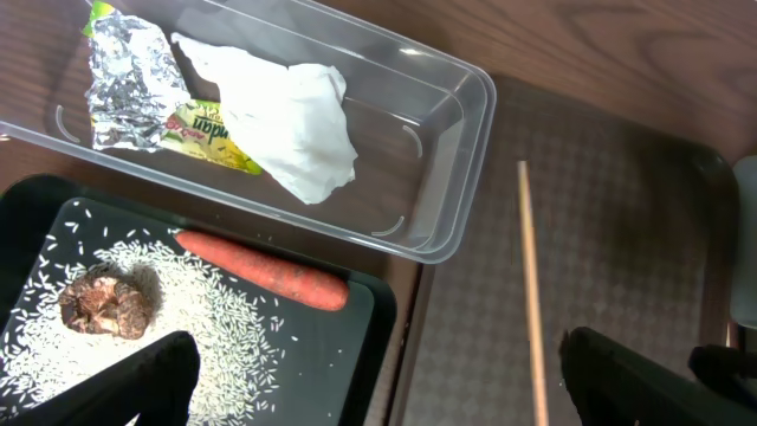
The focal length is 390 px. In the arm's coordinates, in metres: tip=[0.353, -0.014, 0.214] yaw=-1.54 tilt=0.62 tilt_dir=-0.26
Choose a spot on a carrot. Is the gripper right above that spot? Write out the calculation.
Carrot: pixel (266, 266)
Spot straight below the gripper: (327, 292)
Offset right in the picture ≈ -0.044 m
Offset up in the picture ≈ 0.018 m
Picture right, in the arm's axes = (cos(yaw), sin(yaw)) = (cos(-1.54), sin(-1.54)) = (0.031, -1.000)
Picture up, in the arm's axes = (-sin(yaw), cos(yaw)) = (1.000, 0.031)
Move = offset right × picture right + offset up × picture up = -0.044 × (0.031, -1.000) + 0.018 × (1.000, 0.031) = (0.017, 0.045) m
Goal = tip + move = (0.353, -0.014) + (0.017, 0.045) = (0.370, 0.031) m
Distance to move = √(0.017² + 0.045²) = 0.048 m
Lined up (within 0.02 m)? 0.048 ≥ 0.02, so no
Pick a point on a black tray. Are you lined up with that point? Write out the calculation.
Black tray: pixel (386, 326)
Spot straight below the gripper: (327, 292)
Offset right in the picture ≈ 0.046 m
Offset up in the picture ≈ -0.026 m
Picture right, in the arm's axes = (cos(yaw), sin(yaw)) = (cos(-1.54), sin(-1.54)) = (0.031, -1.000)
Picture up, in the arm's axes = (-sin(yaw), cos(yaw)) = (1.000, 0.031)
Move = offset right × picture right + offset up × picture up = 0.046 × (0.031, -1.000) + (-0.026) × (1.000, 0.031) = (-0.025, -0.047) m
Goal = tip + move = (0.353, -0.014) + (-0.025, -0.047) = (0.328, -0.061) m
Distance to move = √((-0.025)² + (-0.047)²) = 0.053 m
Lined up (within 0.02 m)? 0.053 ≥ 0.02, so no
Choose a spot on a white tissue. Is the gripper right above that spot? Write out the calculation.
White tissue: pixel (290, 113)
Spot straight below the gripper: (327, 292)
Offset right in the picture ≈ -0.032 m
Offset up in the picture ≈ 0.134 m
Picture right, in the arm's axes = (cos(yaw), sin(yaw)) = (cos(-1.54), sin(-1.54)) = (0.031, -1.000)
Picture up, in the arm's axes = (-sin(yaw), cos(yaw)) = (1.000, 0.031)
Move = offset right × picture right + offset up × picture up = -0.032 × (0.031, -1.000) + 0.134 × (1.000, 0.031) = (0.133, 0.036) m
Goal = tip + move = (0.353, -0.014) + (0.133, 0.036) = (0.486, 0.022) m
Distance to move = √(0.133² + 0.036²) = 0.138 m
Lined up (within 0.02 m)? 0.138 ≥ 0.02, so no
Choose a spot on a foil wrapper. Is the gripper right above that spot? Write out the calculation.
Foil wrapper: pixel (124, 65)
Spot straight below the gripper: (327, 292)
Offset right in the picture ≈ -0.153 m
Offset up in the picture ≈ 0.163 m
Picture right, in the arm's axes = (cos(yaw), sin(yaw)) = (cos(-1.54), sin(-1.54)) = (0.031, -1.000)
Picture up, in the arm's axes = (-sin(yaw), cos(yaw)) = (1.000, 0.031)
Move = offset right × picture right + offset up × picture up = -0.153 × (0.031, -1.000) + 0.163 × (1.000, 0.031) = (0.158, 0.158) m
Goal = tip + move = (0.353, -0.014) + (0.158, 0.158) = (0.511, 0.144) m
Distance to move = √(0.158² + 0.158²) = 0.223 m
Lined up (within 0.02 m)? 0.223 ≥ 0.02, so no
